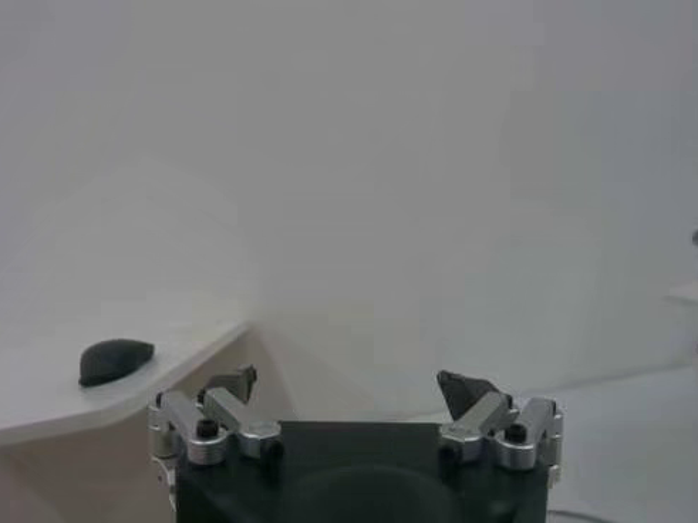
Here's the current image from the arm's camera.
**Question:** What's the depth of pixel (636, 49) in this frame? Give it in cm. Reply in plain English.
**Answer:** Pixel (636, 49) has a depth from the camera of 60 cm.

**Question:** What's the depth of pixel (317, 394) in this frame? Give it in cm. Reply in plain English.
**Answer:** Pixel (317, 394) has a depth from the camera of 72 cm.

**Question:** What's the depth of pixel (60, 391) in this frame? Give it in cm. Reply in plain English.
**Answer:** Pixel (60, 391) has a depth from the camera of 51 cm.

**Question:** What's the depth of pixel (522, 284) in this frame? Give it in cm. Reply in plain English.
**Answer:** Pixel (522, 284) has a depth from the camera of 66 cm.

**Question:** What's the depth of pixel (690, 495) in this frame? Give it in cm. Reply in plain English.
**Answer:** Pixel (690, 495) has a depth from the camera of 42 cm.

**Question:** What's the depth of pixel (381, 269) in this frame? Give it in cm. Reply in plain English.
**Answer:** Pixel (381, 269) has a depth from the camera of 67 cm.

